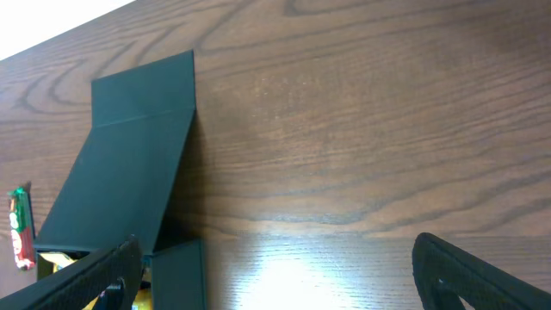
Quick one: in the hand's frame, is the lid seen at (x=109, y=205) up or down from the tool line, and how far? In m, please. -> 0.123 meters down
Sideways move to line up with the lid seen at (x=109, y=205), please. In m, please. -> 0.196 meters to the left
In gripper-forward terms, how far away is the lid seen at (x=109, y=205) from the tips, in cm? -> around 20.3 centimeters
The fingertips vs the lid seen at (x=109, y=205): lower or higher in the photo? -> lower
